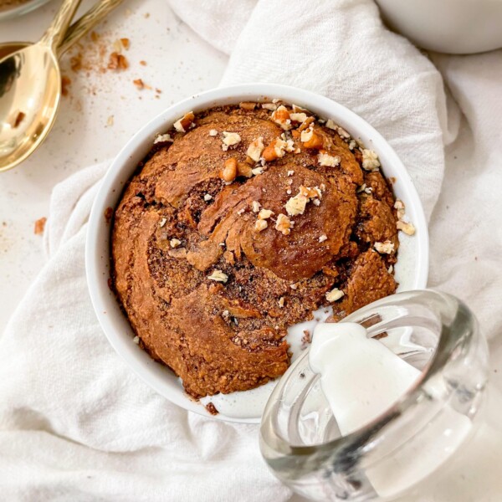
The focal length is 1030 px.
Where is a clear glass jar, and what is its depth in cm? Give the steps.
Location: (396, 429)
Edges: (287, 484), (478, 332)
Size in pixels = √((478 - 287)² + (484 - 332)²) = 244 px
Real size ≈ 6.0 cm
Distance = focal length · real size / size in pixels = 1030 · 6.0 / 244 = 25.3 cm
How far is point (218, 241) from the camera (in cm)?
30.2
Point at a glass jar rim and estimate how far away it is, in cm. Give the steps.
Location: (409, 396)
Edges: (277, 453), (466, 308)
Size in pixels = √((466 - 277)² + (453 - 308)²) = 238 px
Real size ≈ 5.9 cm
Distance = focal length · real size / size in pixels = 1030 · 5.9 / 238 = 25.5 cm
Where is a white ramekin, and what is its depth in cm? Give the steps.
Location: (138, 151)
Edges: (90, 287), (386, 144)
Size in pixels = √((386 - 90)² + (287 - 144)²) = 329 px
Real size ≈ 10.2 cm
Distance = focal length · real size / size in pixels = 1030 · 10.2 / 329 = 31.9 cm
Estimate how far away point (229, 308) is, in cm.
30.2
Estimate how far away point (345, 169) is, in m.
0.309
